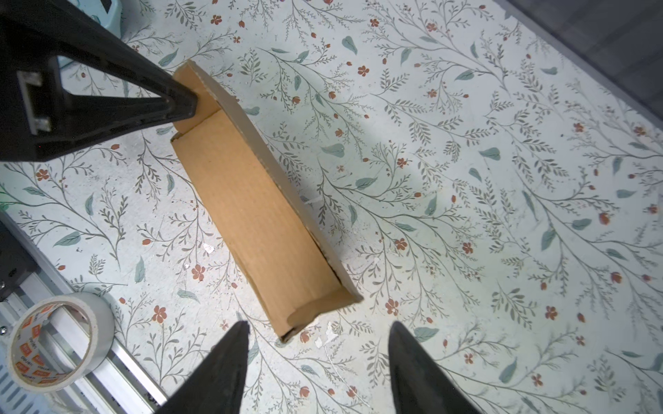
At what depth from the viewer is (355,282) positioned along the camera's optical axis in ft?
0.989

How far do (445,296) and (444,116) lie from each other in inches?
9.31

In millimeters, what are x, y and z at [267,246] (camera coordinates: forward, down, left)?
(156, 27, 36)

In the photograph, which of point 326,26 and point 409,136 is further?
point 326,26

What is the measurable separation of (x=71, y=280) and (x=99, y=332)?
8.4 cm

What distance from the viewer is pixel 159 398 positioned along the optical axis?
0.276 m

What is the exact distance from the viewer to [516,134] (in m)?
0.339

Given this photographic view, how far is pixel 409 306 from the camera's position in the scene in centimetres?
29.9

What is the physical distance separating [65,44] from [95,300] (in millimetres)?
300

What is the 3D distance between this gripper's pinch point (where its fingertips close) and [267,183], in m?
0.097

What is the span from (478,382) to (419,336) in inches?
3.40

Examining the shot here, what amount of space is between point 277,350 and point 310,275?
19.1 cm

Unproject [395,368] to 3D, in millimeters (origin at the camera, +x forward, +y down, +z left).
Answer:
(88, 59, -28)

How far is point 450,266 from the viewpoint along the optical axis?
308 mm

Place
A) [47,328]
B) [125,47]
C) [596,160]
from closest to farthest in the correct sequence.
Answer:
[125,47]
[47,328]
[596,160]

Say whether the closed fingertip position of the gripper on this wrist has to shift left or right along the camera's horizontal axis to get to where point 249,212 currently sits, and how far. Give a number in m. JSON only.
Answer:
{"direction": "left", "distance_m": 0.050}

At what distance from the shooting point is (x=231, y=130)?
161 millimetres

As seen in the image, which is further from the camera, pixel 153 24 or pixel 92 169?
pixel 153 24

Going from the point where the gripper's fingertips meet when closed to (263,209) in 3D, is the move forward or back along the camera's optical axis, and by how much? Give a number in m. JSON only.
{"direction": "forward", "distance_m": 0.062}

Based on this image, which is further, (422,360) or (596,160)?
(596,160)

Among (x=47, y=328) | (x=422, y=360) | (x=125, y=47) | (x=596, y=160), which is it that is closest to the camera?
(x=422, y=360)

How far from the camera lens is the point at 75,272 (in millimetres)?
295

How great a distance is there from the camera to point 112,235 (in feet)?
0.994

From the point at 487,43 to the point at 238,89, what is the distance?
389 mm

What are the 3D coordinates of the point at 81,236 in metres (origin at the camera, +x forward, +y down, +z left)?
(0.302, 0.040, 0.312)

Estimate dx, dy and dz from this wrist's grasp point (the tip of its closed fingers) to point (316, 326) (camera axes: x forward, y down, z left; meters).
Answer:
(0.197, 0.094, 0.007)

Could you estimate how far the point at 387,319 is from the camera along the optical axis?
296mm
